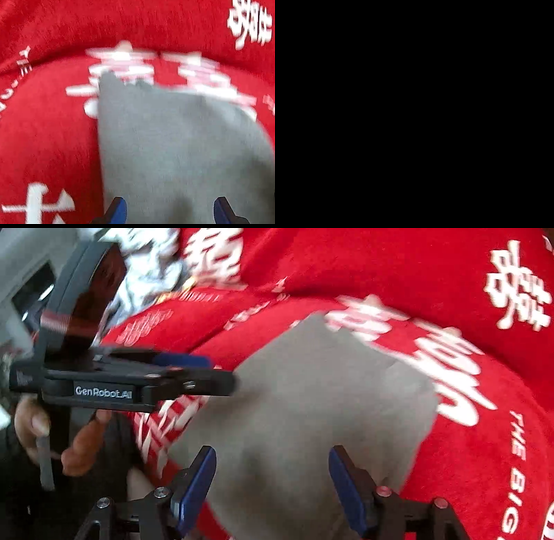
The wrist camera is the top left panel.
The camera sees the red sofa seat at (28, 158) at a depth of 0.20 m.
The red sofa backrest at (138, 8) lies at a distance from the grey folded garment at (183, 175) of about 0.36 m.
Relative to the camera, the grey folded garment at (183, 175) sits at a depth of 0.17 m.
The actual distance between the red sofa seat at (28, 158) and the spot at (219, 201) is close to 0.22 m.
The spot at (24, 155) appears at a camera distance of 0.21 m.
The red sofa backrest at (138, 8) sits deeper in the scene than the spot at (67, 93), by 0.06 m.
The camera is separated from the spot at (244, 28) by 0.42 m.
